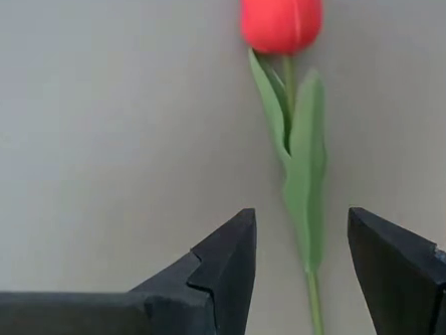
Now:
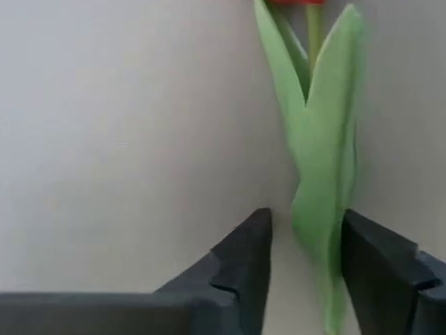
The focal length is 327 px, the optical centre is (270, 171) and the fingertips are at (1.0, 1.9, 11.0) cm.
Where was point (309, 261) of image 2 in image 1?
[290, 221]
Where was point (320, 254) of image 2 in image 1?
[301, 222]
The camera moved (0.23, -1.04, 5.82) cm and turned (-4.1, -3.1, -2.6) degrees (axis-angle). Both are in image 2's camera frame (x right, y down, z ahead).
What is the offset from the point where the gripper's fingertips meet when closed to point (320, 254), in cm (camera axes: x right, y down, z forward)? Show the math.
In image 1: (301, 222)
Lens distortion: small
With the camera's turn undone = (301, 222) rotated by (4.1, 3.1, 2.6) degrees = (317, 200)
Disparity in y = 200 - 254 = -54 px
Pixels from centre = 200 - 171 = 29 px
Depth = (focal length * move down - pixels from centre * move ahead) / disparity = (327 * (-1.04) - 29 * 5.82) / (-54) = (-340.08 - 168.78) / (-54) = -508.86 / (-54) = 9.4 cm
Right of the camera = (x - centre x) * depth / focal length = (320 - 270) * 9.4 / 327 = 1.4 cm
Down from the camera = (y - centre y) * depth / focal length = (254 - 171) * 9.4 / 327 = 2.4 cm
From the fingertips = (right, down, depth) - fingertips = (1.4, 2.4, 9.4) - (1.0, 1.9, 11.0) = (0.4, 0.5, -1.6) cm
Between the fingers? yes
